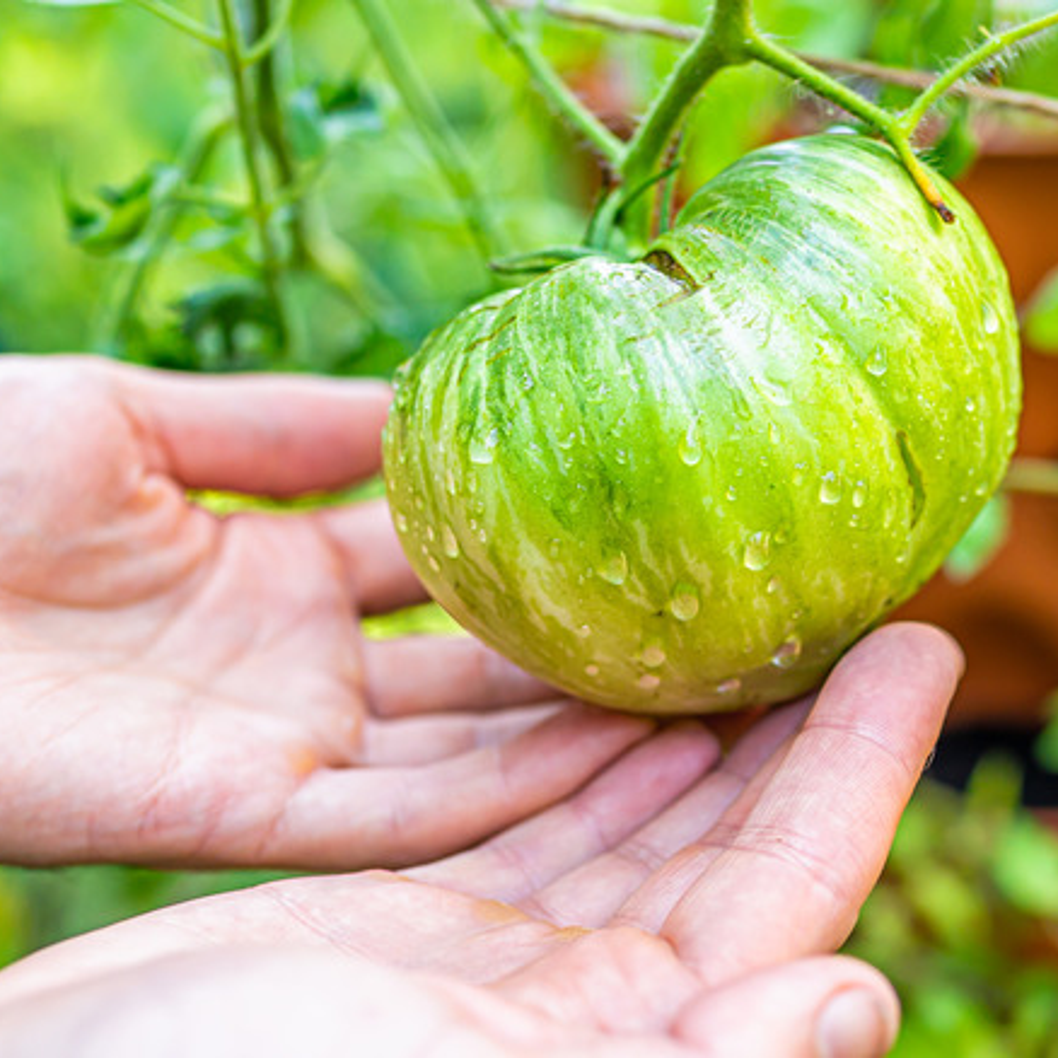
Comparing pixel <150, 411> and pixel <810, 353>, the more distant object is pixel <150, 411>.
The camera is separated from pixel <30, 382> by 381 mm.
Depth comparison of pixel <56, 629> and the green tomato located at <716, 436>: the farther is pixel <56, 629>.
